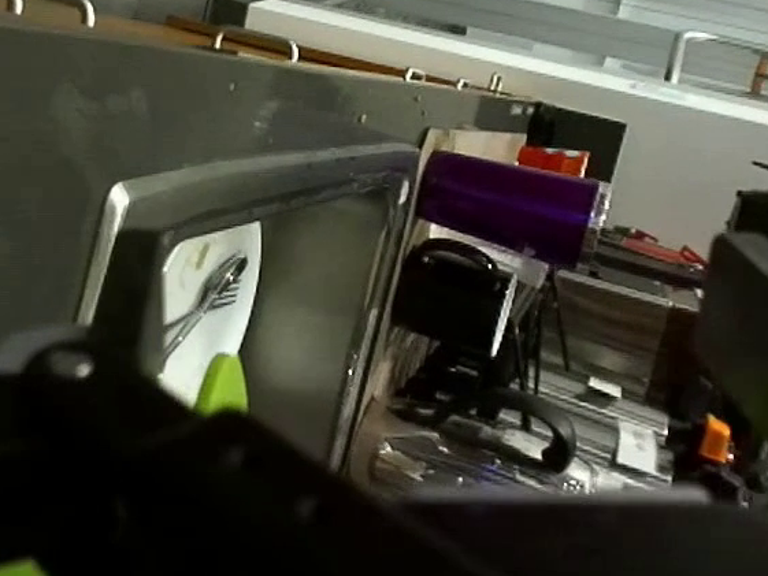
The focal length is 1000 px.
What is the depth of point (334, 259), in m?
0.84
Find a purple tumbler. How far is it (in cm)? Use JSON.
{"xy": [511, 204], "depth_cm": 89.1}
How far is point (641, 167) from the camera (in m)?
2.17
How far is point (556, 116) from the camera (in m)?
2.02
